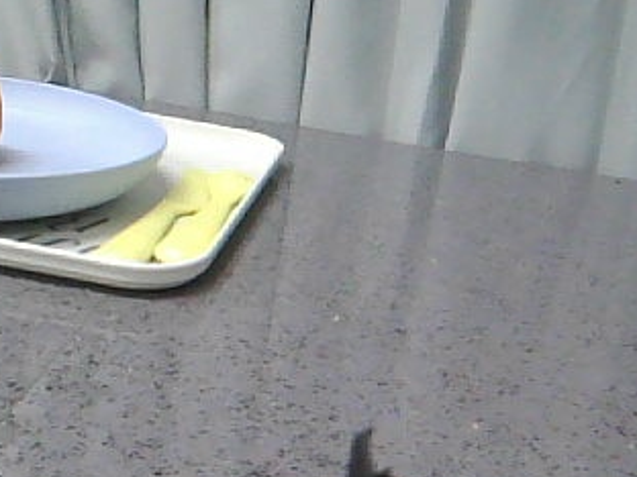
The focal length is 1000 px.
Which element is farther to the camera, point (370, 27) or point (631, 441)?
point (370, 27)

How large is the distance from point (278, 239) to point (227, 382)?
0.161 meters

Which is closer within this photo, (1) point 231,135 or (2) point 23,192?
(2) point 23,192

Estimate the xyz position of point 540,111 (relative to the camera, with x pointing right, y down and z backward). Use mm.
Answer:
(160, -92, -733)

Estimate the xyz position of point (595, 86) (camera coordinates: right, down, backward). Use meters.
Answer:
(0.198, -0.109, -0.728)

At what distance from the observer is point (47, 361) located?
353 millimetres

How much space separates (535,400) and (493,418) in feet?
0.088

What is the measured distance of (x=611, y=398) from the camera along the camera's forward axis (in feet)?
1.273

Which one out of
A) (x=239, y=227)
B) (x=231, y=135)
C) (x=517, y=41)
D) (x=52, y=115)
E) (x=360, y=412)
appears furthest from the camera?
(x=517, y=41)

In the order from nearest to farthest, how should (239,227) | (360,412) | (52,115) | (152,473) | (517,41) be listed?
(152,473) < (360,412) < (239,227) < (52,115) < (517,41)

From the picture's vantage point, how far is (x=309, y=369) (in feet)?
1.233

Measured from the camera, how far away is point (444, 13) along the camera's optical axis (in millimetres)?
716

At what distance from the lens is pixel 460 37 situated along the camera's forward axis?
0.730m

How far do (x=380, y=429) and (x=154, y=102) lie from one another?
1.579ft

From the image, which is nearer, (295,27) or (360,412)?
(360,412)

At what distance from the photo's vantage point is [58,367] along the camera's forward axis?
13.82 inches

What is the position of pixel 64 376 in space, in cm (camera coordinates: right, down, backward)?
(-8.8, 4.8, -34.5)

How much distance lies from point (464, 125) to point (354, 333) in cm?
36.1

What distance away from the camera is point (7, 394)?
329 mm

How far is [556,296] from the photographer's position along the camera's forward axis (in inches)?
19.04

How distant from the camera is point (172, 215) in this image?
1.639ft

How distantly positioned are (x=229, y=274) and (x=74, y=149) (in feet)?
0.553

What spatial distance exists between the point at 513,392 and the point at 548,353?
0.151 feet
